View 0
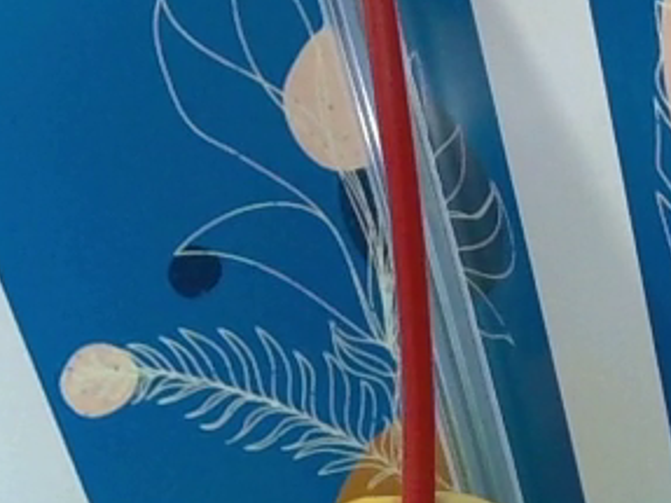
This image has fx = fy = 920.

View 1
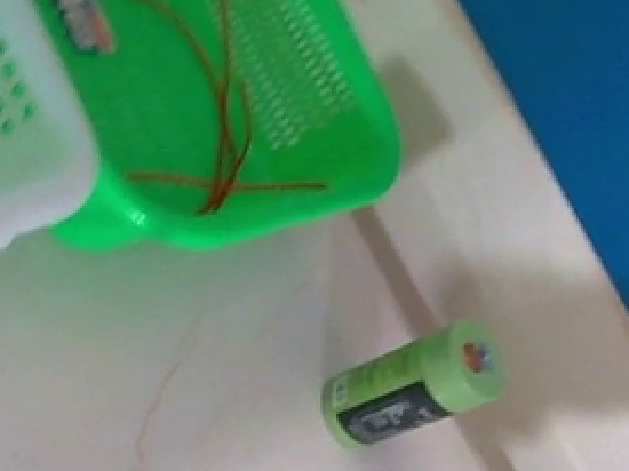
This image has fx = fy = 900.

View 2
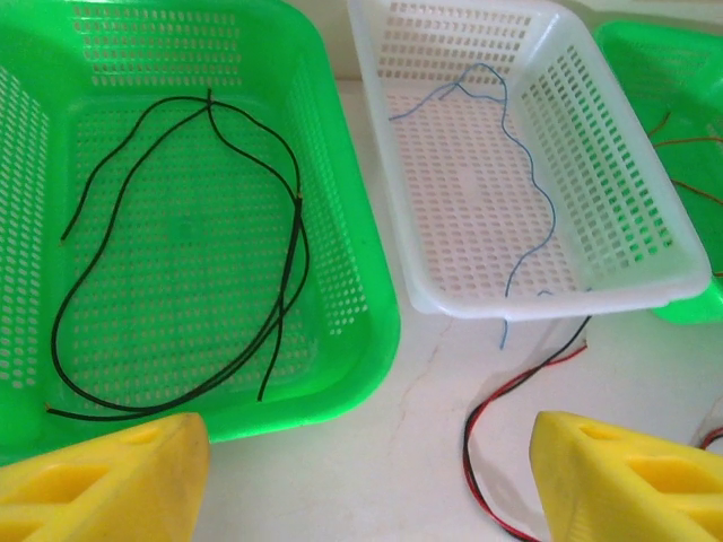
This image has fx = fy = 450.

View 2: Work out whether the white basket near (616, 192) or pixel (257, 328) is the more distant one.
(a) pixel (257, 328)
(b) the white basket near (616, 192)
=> b
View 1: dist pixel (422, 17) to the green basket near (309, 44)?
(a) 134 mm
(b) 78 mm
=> a
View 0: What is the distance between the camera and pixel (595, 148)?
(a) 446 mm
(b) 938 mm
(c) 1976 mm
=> a
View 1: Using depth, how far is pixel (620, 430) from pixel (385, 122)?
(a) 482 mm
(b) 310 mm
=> b
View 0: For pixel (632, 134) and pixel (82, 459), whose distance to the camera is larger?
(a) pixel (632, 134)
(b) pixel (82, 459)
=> b
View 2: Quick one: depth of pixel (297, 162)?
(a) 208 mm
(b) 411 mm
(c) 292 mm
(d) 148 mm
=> b
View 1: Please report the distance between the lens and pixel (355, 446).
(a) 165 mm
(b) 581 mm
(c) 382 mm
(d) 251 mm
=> b
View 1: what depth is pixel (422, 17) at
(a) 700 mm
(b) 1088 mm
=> a
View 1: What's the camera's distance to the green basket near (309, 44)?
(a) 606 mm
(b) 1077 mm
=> a
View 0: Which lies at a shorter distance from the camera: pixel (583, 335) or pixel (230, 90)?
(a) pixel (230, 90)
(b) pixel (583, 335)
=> b
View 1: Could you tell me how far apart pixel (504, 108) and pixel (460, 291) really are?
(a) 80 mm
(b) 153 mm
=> b
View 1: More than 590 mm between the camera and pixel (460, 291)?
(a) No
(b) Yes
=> b
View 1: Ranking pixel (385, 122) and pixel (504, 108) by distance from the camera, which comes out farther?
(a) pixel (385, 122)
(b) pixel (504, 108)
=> b
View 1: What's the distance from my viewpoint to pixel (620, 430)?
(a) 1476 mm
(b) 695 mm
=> b
